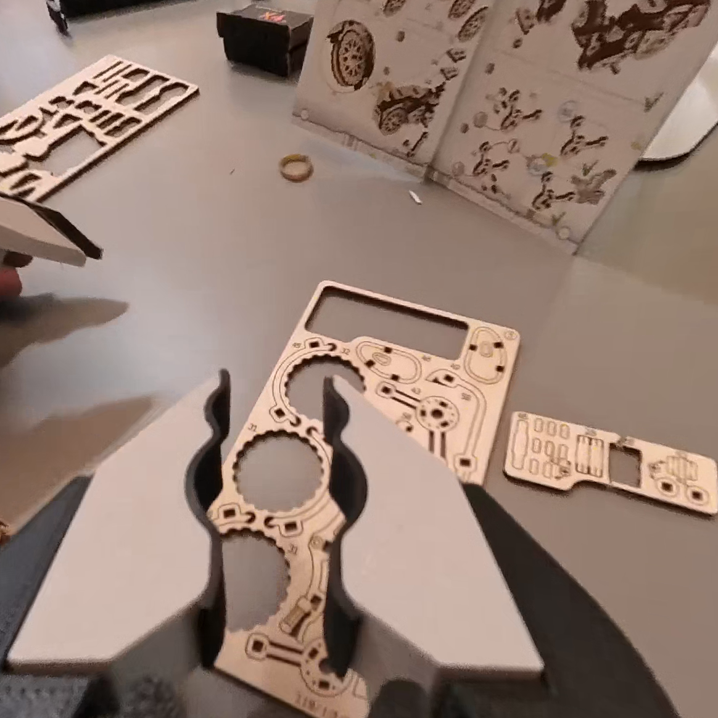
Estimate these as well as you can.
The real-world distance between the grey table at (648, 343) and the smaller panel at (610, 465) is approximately 64 mm.
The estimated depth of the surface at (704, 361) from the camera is 227 mm.
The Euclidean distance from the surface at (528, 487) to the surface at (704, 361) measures 96 mm.
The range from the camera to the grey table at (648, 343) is 231 mm.
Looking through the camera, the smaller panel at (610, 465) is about 194 mm away.
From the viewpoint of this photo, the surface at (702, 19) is 217 mm away.
